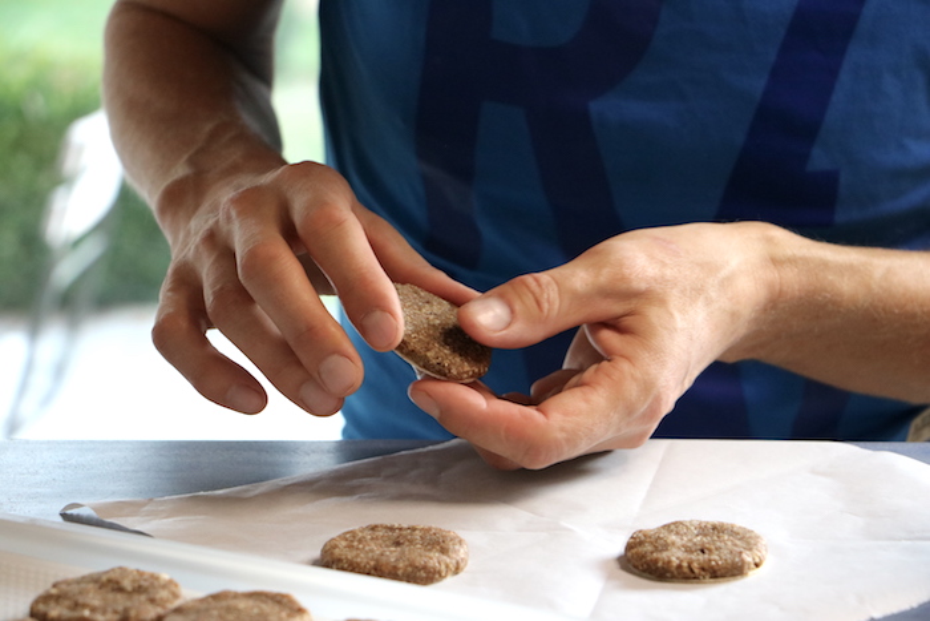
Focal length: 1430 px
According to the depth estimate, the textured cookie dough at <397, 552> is 23.0 in from the camera.
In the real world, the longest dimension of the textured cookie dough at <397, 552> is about 2.3 in.
